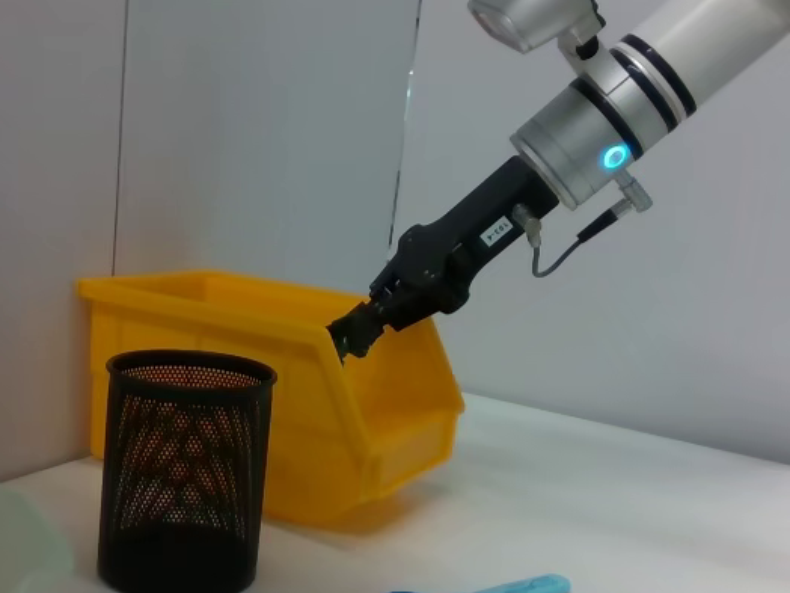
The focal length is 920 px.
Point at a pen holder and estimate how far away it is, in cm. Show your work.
Location: (187, 474)
Edge pixels: (103, 472), (264, 480)
Span in the image = sqrt((264 - 103)**2 + (480 - 472)**2) = 161 px
Physical span ~ 7.7 cm
Distance = focal length * physical span / span in the image = 920 * 7.7 / 161 = 44.0 cm
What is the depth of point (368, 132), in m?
0.874
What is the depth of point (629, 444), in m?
0.795
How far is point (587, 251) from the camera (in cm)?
86.1
